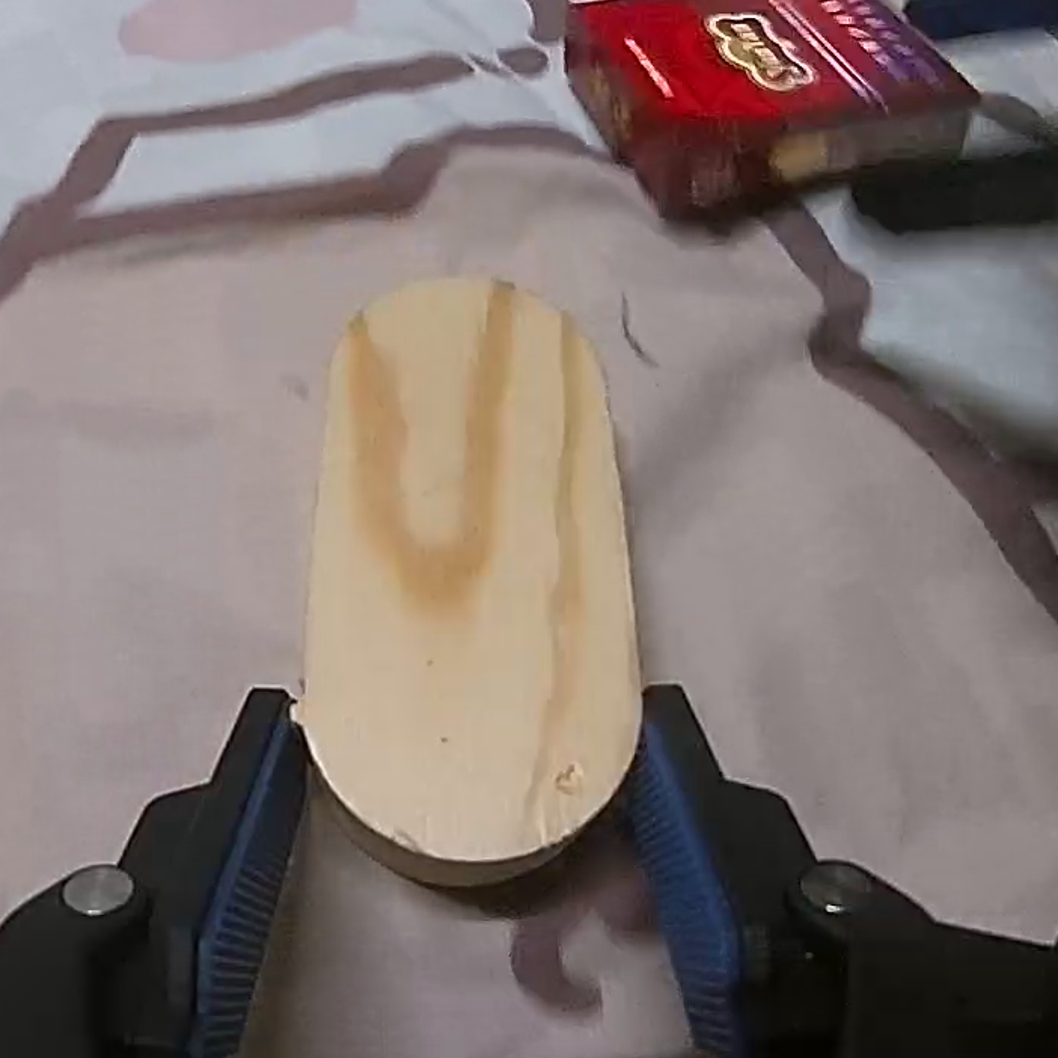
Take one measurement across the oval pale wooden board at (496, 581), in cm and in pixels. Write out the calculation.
Actual span ≈ 4.2 cm
Endpoints: (311, 581), (630, 581)
Span in the image = 630 - 311 = 319 px
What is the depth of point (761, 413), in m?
0.164
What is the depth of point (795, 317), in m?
0.176
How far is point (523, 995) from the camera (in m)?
0.117
